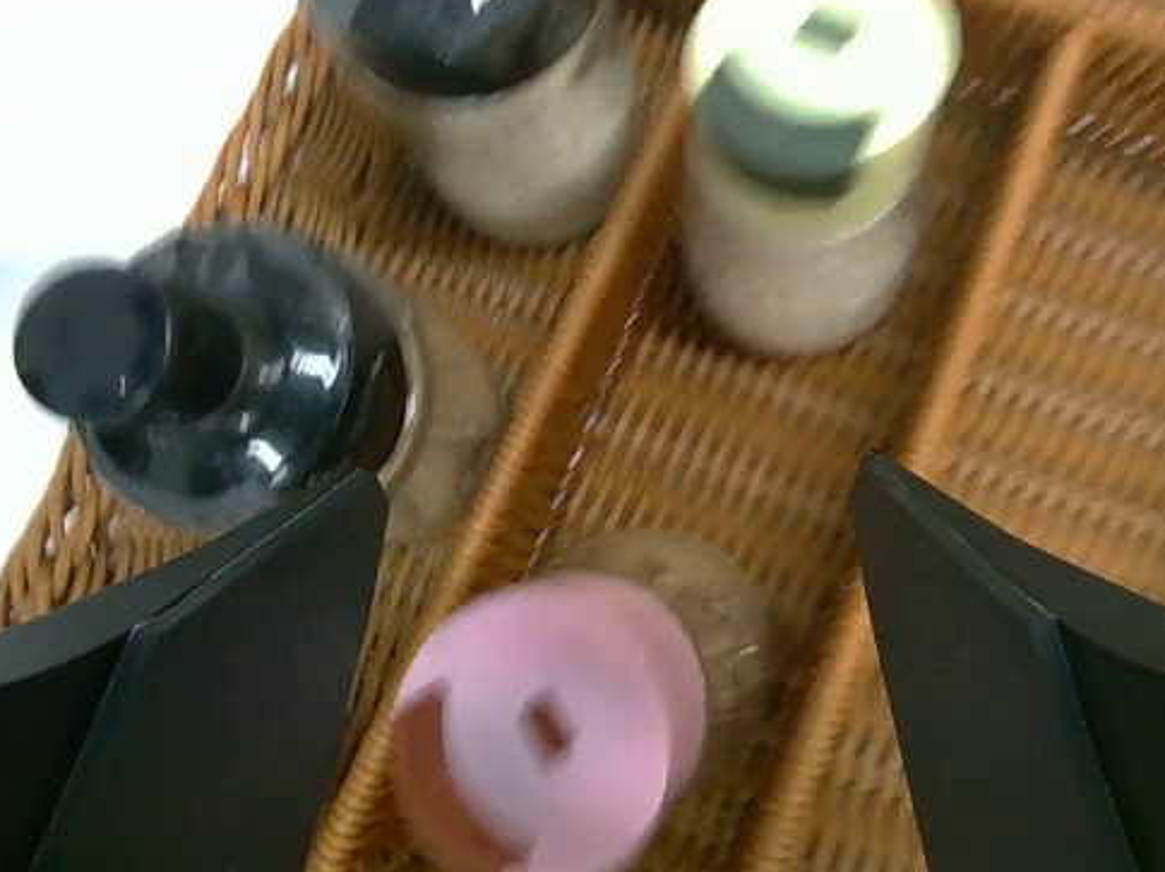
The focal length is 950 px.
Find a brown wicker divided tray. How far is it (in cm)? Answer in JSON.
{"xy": [1142, 354], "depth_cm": 25.4}
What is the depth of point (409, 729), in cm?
14.7
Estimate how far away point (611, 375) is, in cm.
26.7
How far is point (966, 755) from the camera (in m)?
0.098
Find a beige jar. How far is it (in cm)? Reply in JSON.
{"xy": [822, 49], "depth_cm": 16.9}
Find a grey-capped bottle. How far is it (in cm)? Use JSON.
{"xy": [236, 366], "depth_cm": 15.6}
